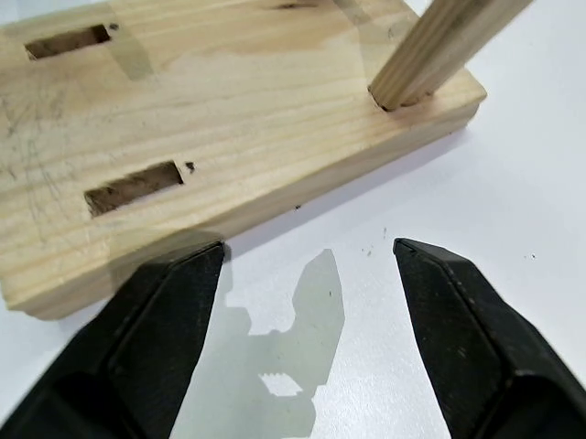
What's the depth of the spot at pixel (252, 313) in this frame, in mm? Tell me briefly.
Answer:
Somewhere near 126 millimetres.
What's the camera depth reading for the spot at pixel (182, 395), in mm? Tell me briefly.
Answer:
70 millimetres.
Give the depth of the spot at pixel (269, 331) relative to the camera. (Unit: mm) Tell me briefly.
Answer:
124 millimetres from the camera.
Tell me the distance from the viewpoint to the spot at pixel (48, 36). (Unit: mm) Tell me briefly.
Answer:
The camera is 126 millimetres from the spot at pixel (48, 36).
